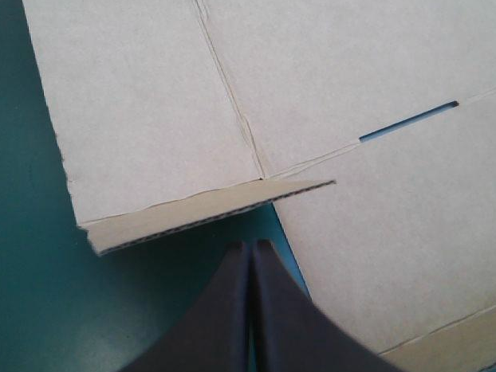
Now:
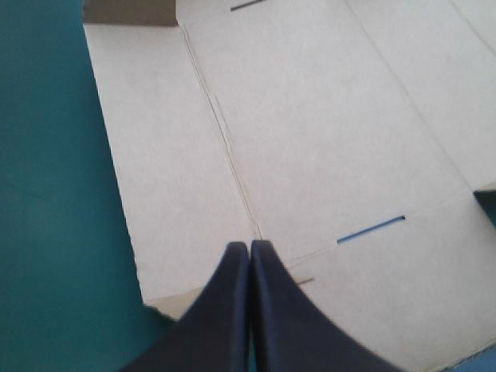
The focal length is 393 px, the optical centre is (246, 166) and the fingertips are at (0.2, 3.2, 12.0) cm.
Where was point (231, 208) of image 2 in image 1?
[209, 99]
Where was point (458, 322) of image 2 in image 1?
out of view
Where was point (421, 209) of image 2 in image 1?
[481, 91]
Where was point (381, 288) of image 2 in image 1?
[423, 199]
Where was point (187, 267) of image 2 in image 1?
[145, 175]
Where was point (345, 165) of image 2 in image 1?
[372, 36]
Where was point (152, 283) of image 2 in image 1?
[91, 197]
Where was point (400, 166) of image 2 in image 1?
[452, 35]
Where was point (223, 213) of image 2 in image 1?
[199, 105]
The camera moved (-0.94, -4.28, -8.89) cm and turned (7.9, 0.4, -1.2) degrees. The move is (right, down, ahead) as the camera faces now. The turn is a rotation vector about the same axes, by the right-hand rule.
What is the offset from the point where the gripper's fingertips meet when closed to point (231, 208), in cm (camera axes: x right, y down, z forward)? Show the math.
Match in image 1: (209, 99)
Lens distortion: small
With the camera's turn undone = (209, 99) rotated by (-7.9, -0.4, 1.2) degrees = (208, 153)
Disparity in y = 153 − 208 = -55 px
Pixels from centre = 153 − 166 = -13 px
Depth = (focal length × move down − pixels from centre × move ahead) ÷ disparity = (393 × (-4.28) − (-13) × (-8.89)) ÷ (-55) = (-1682.04 − 115.57) ÷ (-55) = -1797.61 ÷ (-55) = 32.7 cm
Right of the camera = (x − centre x) × depth ÷ focal length = (231 − 246) × 32.7 ÷ 393 = -1.2 cm
Down from the camera = (y − centre y) × depth ÷ focal length = (208 − 166) × 32.7 ÷ 393 = 3.5 cm
From the fingertips = (right, down, depth) − fingertips = (-1.2, 3.5, 32.7) − (0.2, 3.2, 12.0) = (-1.4, 0.3, 20.7) cm
Between the fingers? no
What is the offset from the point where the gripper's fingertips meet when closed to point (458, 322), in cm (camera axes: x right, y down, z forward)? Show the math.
Match in image 1: out of view, so can't triangulate
Depth ≈ 27.9 cm
Right of the camera ≈ 14.9 cm
Down from the camera ≈ 10.9 cm
From the fingertips = (right, down, depth) − fingertips = (14.9, 10.9, 27.9) − (0.2, 3.2, 12.0) = (14.7, 7.7, 15.9) cm
Between the fingers? no
